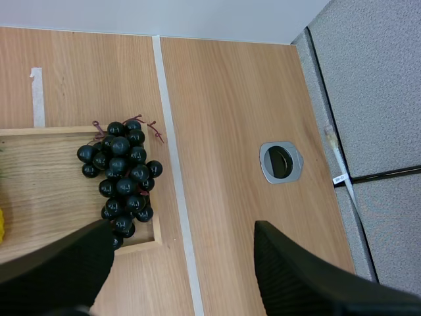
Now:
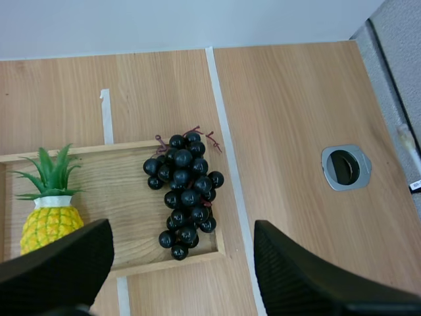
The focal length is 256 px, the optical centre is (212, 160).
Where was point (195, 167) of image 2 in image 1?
[132, 155]
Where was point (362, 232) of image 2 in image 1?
[291, 222]
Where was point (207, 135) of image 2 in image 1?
[149, 125]
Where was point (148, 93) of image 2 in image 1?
[88, 76]
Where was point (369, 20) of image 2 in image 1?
[307, 28]
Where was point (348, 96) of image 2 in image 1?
[286, 96]
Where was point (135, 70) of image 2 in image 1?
[74, 50]
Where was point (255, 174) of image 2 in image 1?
[196, 166]
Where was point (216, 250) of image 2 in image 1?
[153, 239]
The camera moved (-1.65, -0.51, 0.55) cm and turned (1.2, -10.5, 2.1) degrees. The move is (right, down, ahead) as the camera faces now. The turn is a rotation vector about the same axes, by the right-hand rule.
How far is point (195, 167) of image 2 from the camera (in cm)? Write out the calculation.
Match in image 1: (132, 155)
Lens distortion: small
Without the rotation = (132, 155) rotated by (-1.2, 10.5, -2.1) degrees = (181, 162)
Disparity in x = 181 − 195 = -14 px
Pixels from centre = 181 − 212 = -31 px
Depth = (focal length × move right − pixels from centre × move ahead) ÷ disparity = (256 × (-1.65) − (-31) × 0.55) ÷ (-14) = (-422.4 − (-17.05)) ÷ (-14) = -405.35 ÷ (-14) = 29.0 cm
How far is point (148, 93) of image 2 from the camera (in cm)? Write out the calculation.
Match in image 1: (88, 76)
Lens distortion: small
Without the rotation = (88, 76) rotated by (-1.2, 10.5, -2.1) degrees = (140, 91)
Disparity in x = 140 − 148 = -8 px, too small to triangulate
Estimated depth ≈ 37.6 cm
